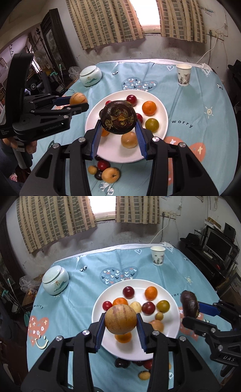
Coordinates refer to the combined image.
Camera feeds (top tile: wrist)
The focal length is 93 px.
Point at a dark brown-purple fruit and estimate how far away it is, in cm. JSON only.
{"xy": [118, 117], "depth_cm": 10.6}
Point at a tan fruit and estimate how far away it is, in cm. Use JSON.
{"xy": [78, 98], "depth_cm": 16.5}
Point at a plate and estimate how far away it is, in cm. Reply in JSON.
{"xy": [162, 108], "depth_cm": 25.2}
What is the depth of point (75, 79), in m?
1.21
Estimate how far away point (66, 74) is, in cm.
148.7
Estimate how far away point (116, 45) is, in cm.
102.0
